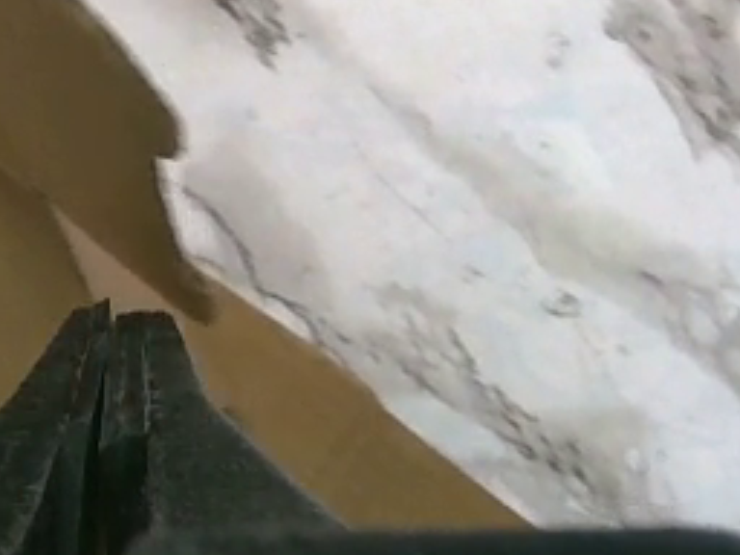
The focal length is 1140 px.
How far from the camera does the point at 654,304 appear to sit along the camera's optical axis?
12.23 inches

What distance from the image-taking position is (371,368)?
29.1cm

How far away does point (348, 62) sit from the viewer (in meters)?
0.325

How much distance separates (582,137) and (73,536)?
0.269 metres

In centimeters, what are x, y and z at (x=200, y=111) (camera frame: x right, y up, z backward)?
(-4.7, 4.6, -31.1)

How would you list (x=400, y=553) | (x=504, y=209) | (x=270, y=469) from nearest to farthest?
(x=400, y=553), (x=270, y=469), (x=504, y=209)

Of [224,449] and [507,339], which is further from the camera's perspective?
[507,339]

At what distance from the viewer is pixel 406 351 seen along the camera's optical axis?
0.966ft

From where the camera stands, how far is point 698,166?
0.330 meters

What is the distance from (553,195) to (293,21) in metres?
0.088

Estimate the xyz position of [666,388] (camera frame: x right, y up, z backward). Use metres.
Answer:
(0.072, -0.027, -0.302)

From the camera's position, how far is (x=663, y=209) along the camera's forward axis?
322mm

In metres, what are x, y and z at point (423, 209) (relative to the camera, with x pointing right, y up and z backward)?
(0.013, 0.018, -0.311)

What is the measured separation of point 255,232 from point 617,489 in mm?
108

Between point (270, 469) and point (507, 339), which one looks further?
point (507, 339)

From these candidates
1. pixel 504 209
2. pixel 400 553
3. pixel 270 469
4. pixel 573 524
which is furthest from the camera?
pixel 504 209

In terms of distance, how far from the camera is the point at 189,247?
0.971 feet

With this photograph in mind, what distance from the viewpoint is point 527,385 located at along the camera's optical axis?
29.6 centimetres

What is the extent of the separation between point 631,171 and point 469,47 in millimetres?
56

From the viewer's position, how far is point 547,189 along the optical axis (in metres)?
0.319

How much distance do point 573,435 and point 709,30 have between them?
133 millimetres

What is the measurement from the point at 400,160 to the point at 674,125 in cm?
7.9
